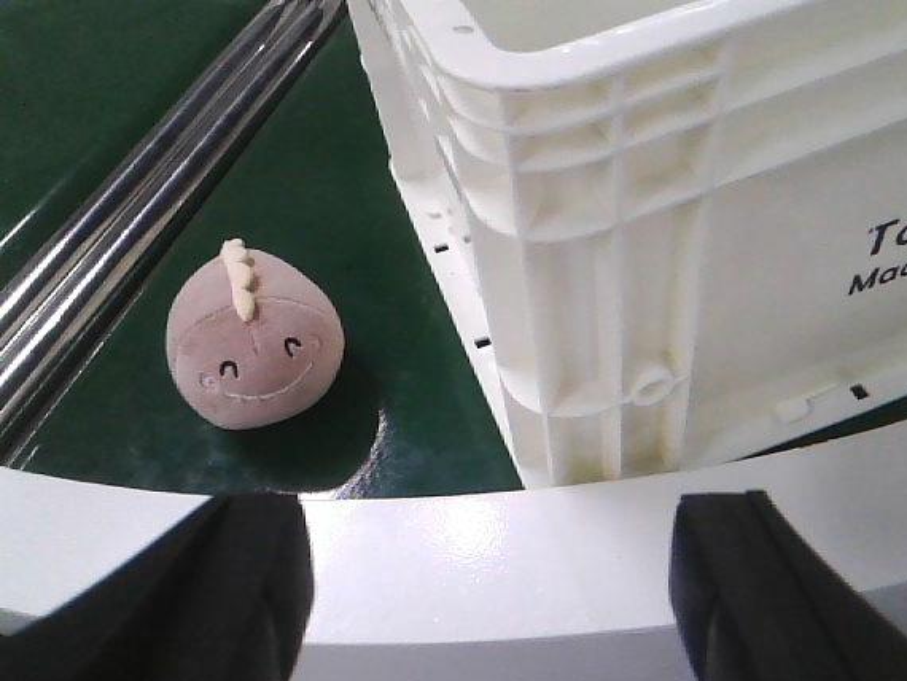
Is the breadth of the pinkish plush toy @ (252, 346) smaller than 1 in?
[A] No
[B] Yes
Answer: [A] No
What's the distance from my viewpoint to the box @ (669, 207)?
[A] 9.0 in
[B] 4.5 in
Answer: [A] 9.0 in
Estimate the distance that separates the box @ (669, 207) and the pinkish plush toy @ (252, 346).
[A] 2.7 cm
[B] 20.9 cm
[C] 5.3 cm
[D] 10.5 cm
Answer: [B] 20.9 cm
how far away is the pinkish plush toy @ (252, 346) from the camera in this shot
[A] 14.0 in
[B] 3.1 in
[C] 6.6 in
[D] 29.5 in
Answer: [A] 14.0 in
